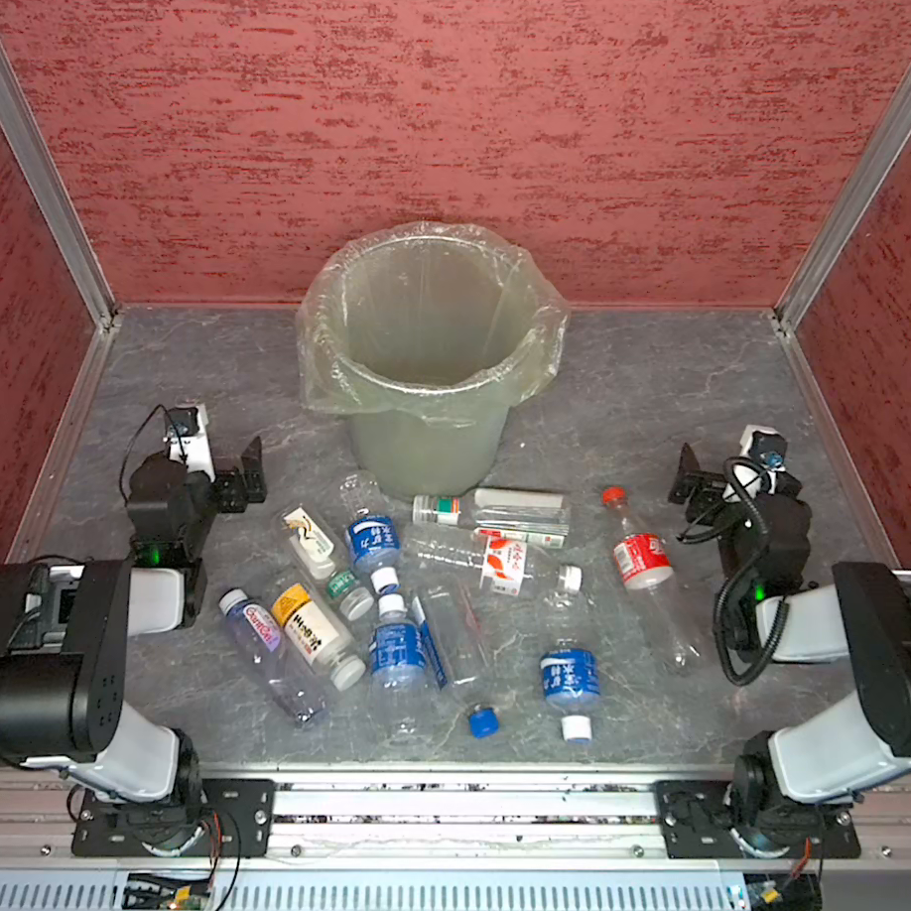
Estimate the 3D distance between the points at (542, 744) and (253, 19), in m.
0.922
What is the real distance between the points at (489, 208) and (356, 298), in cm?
30.3
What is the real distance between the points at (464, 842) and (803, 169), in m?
0.995
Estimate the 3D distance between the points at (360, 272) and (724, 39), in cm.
54.2
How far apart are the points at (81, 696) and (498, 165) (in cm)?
84.9
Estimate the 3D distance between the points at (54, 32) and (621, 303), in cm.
94.6
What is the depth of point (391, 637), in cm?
82.4
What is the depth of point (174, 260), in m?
1.208
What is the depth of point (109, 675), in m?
0.481
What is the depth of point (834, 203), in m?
1.093
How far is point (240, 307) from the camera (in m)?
1.234
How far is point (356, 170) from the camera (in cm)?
105.7
